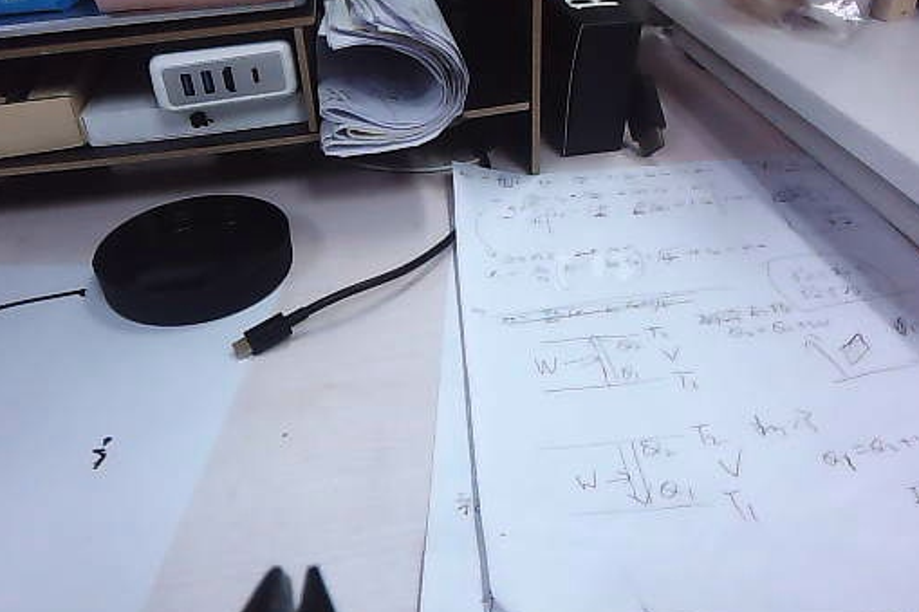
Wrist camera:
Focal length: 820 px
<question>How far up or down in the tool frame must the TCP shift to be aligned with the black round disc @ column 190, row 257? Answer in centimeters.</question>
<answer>Down by 14.2 centimeters</answer>
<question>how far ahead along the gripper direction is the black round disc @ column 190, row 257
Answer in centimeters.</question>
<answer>30.3 centimeters</answer>
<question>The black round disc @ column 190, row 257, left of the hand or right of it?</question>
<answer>Left</answer>
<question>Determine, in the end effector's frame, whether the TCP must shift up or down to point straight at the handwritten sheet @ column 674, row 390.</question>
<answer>Down</answer>
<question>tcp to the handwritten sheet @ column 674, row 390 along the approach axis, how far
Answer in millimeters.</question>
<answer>182 millimeters</answer>
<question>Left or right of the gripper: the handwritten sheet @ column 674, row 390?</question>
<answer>Right</answer>
